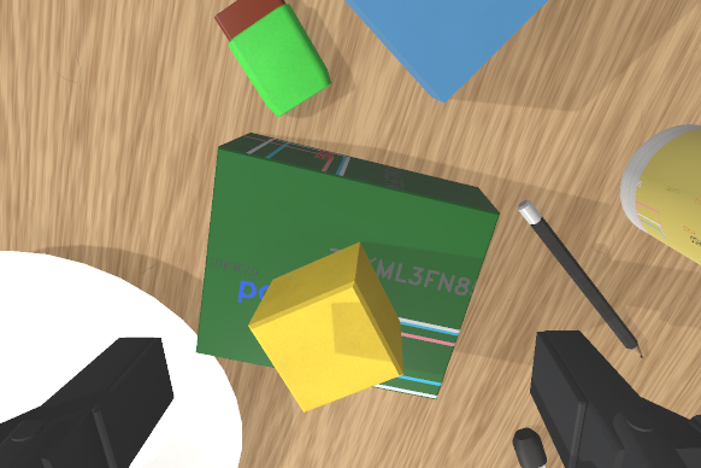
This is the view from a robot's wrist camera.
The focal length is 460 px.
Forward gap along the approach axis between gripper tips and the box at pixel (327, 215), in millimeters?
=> About 75 mm.
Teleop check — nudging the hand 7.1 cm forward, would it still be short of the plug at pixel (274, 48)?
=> yes
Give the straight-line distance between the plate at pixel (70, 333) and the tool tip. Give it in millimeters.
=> Something like 211 mm.
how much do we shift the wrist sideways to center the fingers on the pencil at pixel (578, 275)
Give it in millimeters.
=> I'd say 110 mm right.
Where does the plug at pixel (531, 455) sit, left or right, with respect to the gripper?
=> Confirmed: right.
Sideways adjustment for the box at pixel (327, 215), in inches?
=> 0.6 in left.
